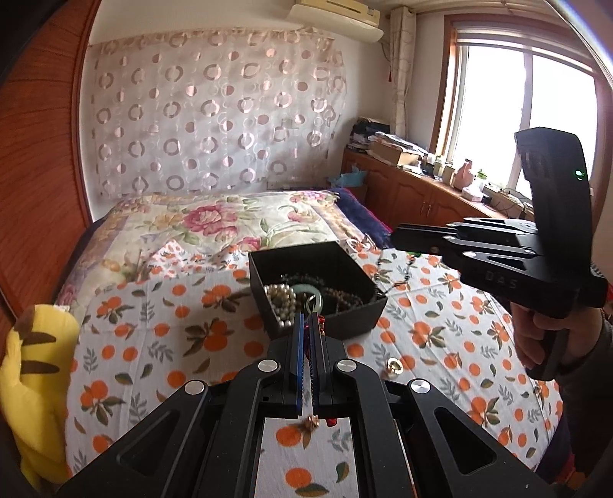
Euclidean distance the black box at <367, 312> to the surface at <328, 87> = 2173 mm
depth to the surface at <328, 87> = 1694 mm
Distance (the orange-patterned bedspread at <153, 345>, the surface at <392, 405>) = 259 mm
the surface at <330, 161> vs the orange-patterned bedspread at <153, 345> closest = the orange-patterned bedspread at <153, 345>
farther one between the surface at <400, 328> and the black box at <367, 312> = the surface at <400, 328>
